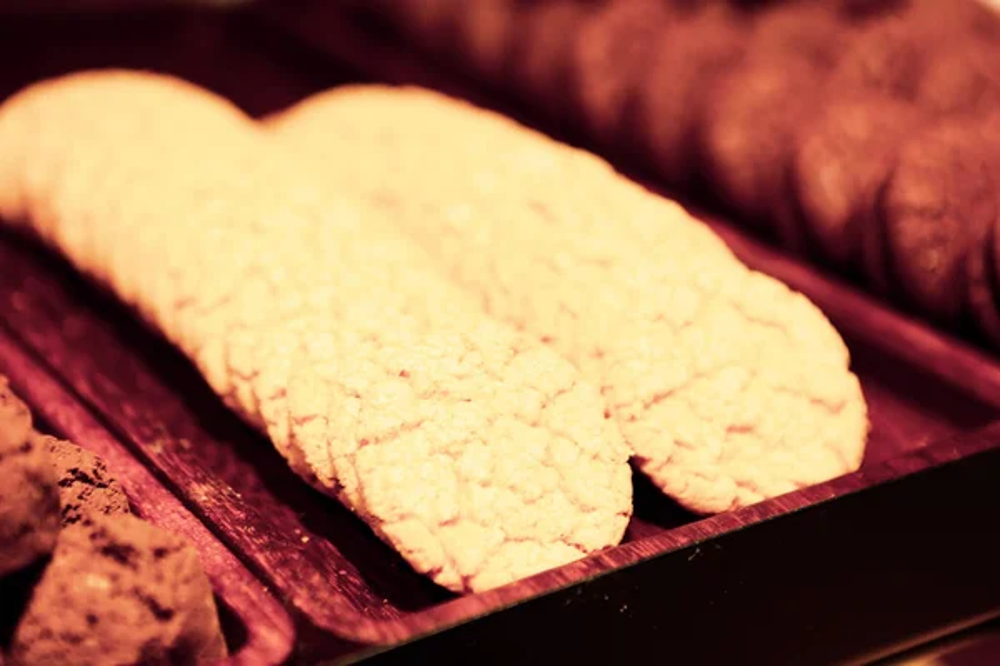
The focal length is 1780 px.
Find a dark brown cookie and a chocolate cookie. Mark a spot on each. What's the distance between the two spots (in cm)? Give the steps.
Dark brown cookie: pixel (845, 168), depth: about 58.7 cm
Chocolate cookie: pixel (757, 132), depth: about 62.0 cm
Offset across the image: about 2.9 cm
Depth offset = 62.0 - 58.7 = 3.3 cm
Straight-line distance = sqrt(offset across the image^2 + depth offset^2) = sqrt(2.9^2 + 3.3^2) = 4.4 cm
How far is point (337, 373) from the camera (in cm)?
48.6
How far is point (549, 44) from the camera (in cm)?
71.3
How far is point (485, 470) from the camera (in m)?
0.467
